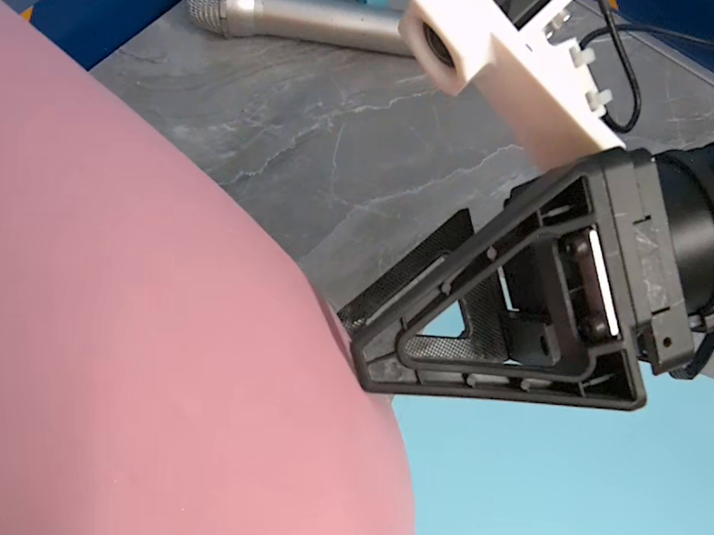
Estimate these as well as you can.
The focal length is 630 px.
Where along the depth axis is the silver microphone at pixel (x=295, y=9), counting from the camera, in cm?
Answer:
Approximately 56.2cm.
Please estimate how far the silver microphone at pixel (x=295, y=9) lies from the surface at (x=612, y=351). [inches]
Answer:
My estimate is 18.5in.
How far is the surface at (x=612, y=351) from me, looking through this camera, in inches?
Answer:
Around 6.5in.
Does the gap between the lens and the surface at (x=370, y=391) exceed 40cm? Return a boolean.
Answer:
false
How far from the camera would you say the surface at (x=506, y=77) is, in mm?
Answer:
Estimated at 216mm.
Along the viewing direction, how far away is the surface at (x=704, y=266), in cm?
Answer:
I'd say 19.7cm.
